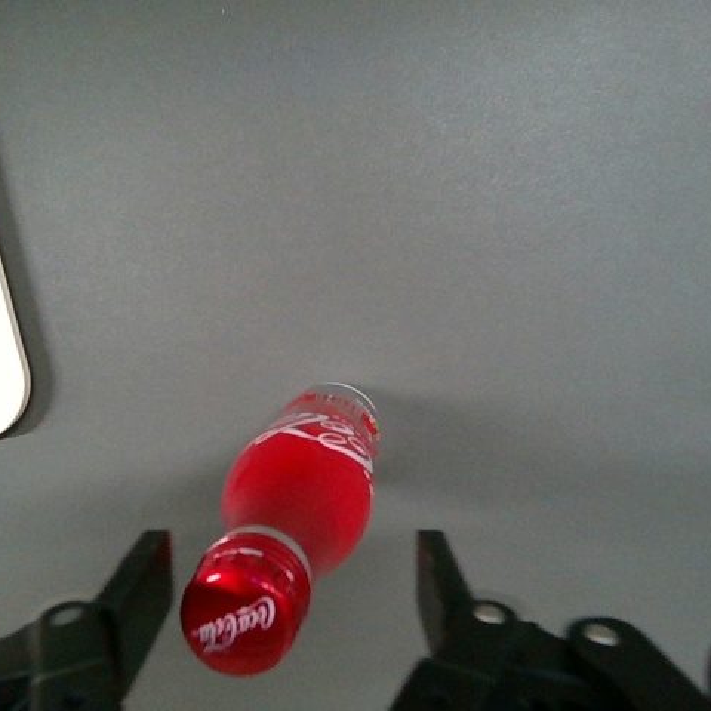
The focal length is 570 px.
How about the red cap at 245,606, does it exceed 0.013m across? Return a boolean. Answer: True
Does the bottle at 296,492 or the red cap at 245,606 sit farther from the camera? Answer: The bottle
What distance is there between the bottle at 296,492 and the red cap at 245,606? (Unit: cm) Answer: 5.4cm
